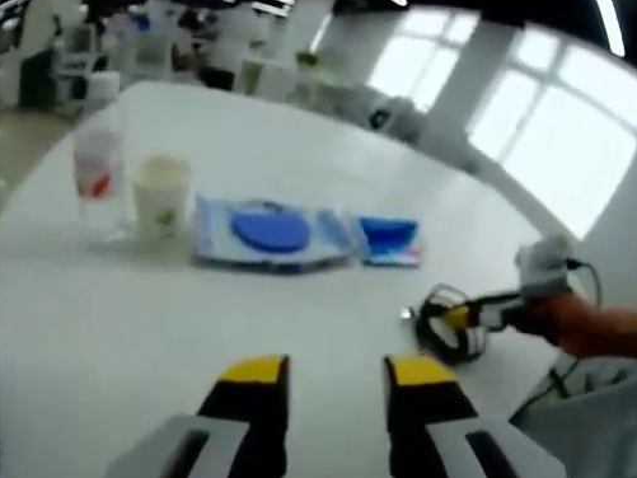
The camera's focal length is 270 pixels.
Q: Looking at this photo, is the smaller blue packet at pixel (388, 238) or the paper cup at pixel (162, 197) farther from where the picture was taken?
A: The smaller blue packet
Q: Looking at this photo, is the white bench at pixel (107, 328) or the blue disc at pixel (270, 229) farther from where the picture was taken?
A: The blue disc
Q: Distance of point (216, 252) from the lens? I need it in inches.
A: 11.0 in
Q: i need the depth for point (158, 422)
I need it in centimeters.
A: 13.7 cm
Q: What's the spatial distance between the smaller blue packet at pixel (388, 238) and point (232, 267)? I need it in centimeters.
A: 25.5 cm
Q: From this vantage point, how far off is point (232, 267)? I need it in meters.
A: 0.287 m
